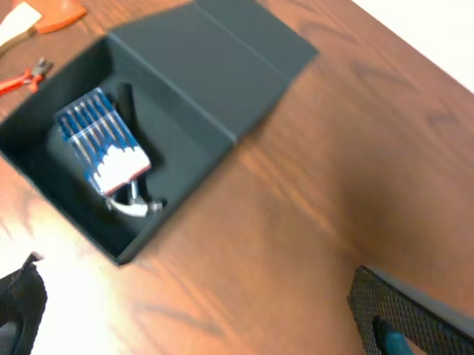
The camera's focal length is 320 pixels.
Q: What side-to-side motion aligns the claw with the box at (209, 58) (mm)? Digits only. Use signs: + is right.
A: +18
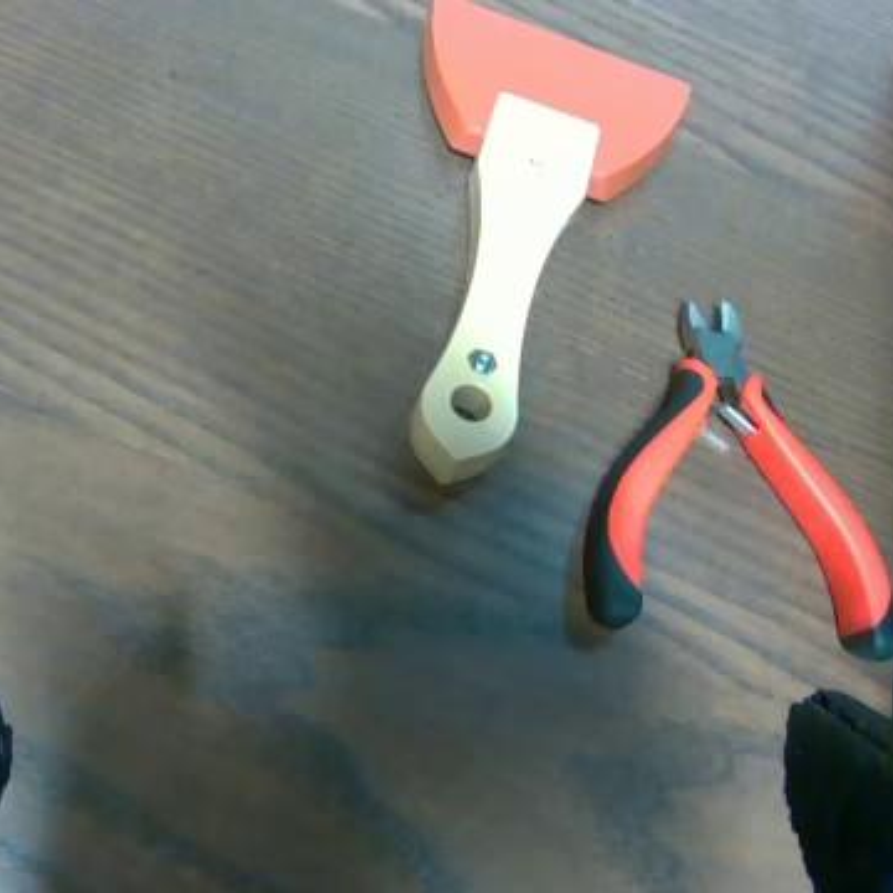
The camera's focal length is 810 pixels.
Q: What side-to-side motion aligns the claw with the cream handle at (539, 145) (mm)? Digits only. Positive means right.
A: +42
